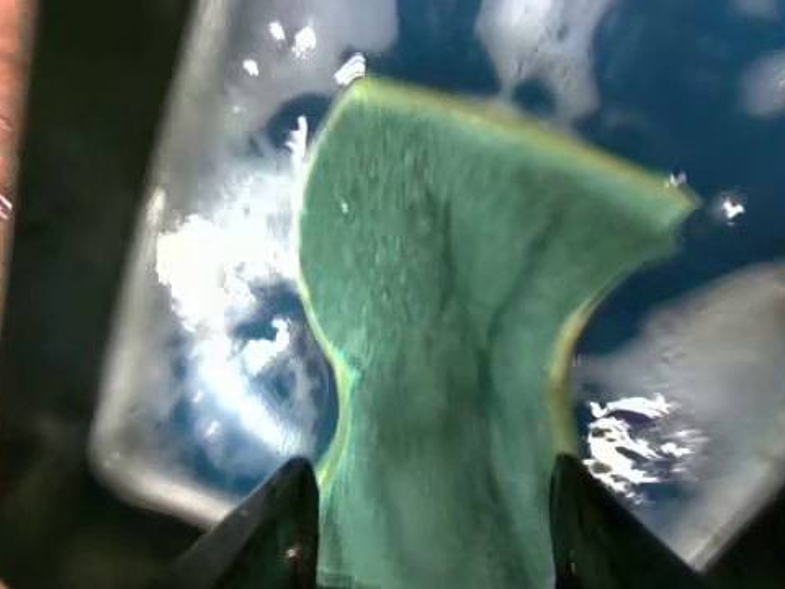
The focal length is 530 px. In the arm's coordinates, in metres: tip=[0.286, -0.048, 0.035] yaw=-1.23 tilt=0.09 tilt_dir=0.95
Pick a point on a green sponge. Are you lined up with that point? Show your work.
Green sponge: at (450, 295)
Where the gripper would land: (436, 404)
Gap right in the picture ~ 0.002 m
Gap up in the picture ~ 0.023 m
Picture right, in the arm's axes = (cos(yaw), sin(yaw)) = (cos(-1.23), sin(-1.23)) = (0.334, -0.942)
Picture up, in the arm's axes = (-sin(yaw), cos(yaw)) = (0.942, 0.334)
Move = gap right * picture right + gap up * picture up = 0.002 * (0.334, -0.942) + 0.023 * (0.942, 0.334) = (0.022, 0.006) m
Goal = tip + move = (0.286, -0.048) + (0.022, 0.006) = (0.308, -0.042) m
Length of the move = sqrt(0.022**2 + 0.006**2) = 0.023 m
Lined up (within 0.02 m)? 0.023 >= 0.02, so no
